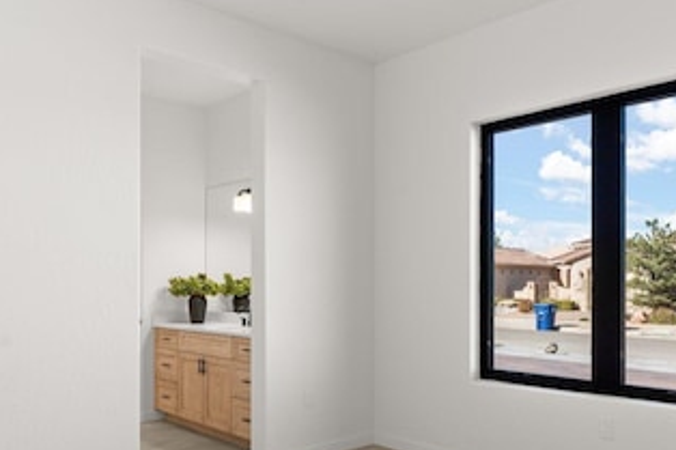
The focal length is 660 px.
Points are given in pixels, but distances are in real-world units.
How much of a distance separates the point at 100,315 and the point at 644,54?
3.19 metres

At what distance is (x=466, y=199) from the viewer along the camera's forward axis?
14.3 feet

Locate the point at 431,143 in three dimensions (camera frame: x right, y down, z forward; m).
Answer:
(0.65, -0.55, 4.63)

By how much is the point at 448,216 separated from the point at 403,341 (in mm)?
958

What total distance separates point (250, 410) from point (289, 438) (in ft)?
1.08

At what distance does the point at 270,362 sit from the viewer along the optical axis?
14.0 feet

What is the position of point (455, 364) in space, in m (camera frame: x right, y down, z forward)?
(0.78, 0.94, 4.31)

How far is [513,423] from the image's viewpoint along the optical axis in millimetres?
3941

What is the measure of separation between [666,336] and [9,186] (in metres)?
3.45

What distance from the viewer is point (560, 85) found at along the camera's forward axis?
391 cm

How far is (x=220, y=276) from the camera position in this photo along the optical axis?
613 centimetres

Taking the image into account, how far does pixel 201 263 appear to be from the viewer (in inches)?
242

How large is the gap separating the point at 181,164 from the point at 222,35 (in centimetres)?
217

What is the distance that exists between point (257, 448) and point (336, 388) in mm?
719

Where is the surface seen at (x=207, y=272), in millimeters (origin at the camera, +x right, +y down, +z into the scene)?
(-1224, 460, 6179)

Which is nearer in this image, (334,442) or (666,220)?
(666,220)

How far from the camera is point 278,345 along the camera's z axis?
4.33 metres

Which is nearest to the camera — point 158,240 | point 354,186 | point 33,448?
point 33,448

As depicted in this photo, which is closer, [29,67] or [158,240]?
[29,67]

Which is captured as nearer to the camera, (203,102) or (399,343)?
(399,343)

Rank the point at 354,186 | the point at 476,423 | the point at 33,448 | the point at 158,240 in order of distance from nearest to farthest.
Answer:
the point at 33,448 → the point at 476,423 → the point at 354,186 → the point at 158,240

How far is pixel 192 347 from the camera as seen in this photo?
513cm

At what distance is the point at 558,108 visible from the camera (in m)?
4.05
